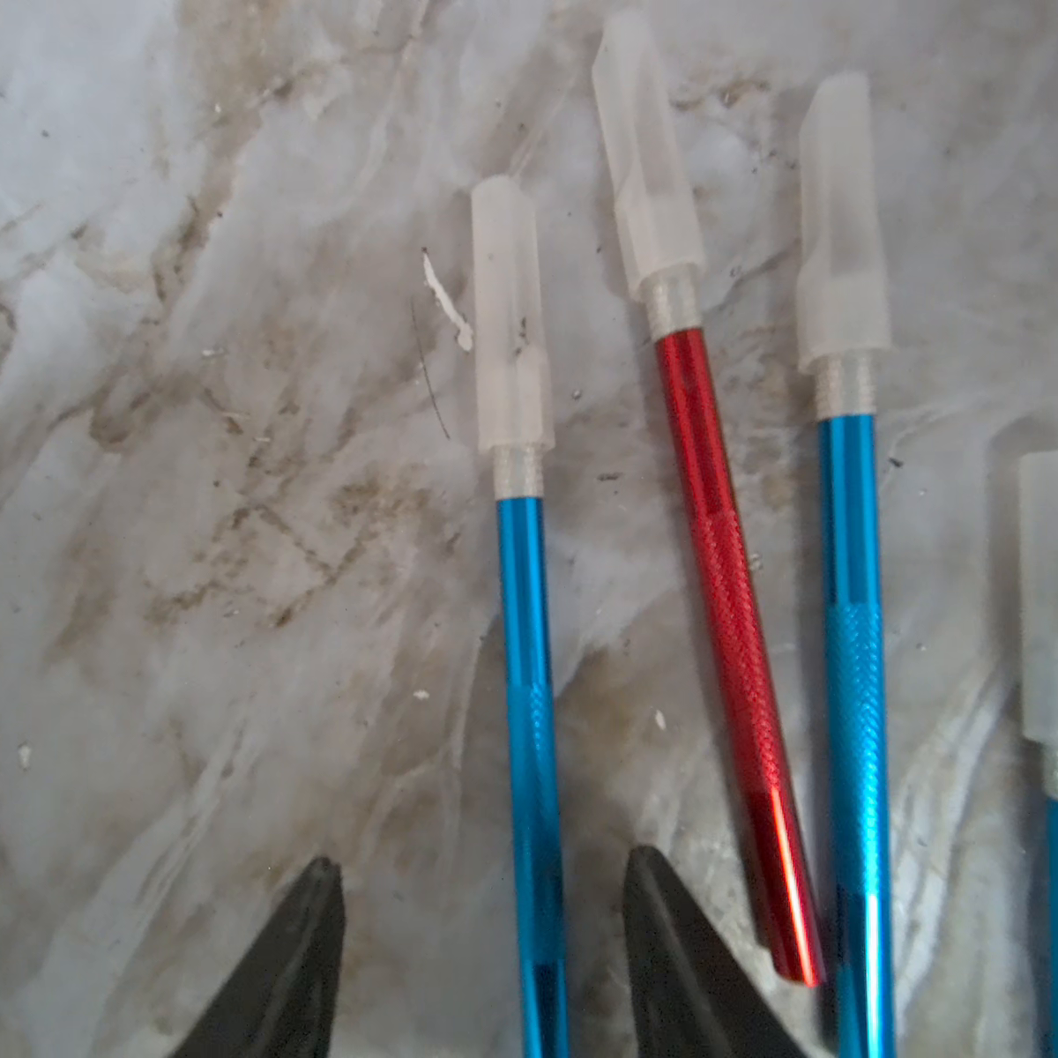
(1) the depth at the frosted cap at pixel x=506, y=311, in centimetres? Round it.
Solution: I'd say 10 cm.
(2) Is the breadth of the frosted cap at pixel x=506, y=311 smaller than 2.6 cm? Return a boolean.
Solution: True
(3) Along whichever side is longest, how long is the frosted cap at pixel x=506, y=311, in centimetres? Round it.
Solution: 5 cm or so.
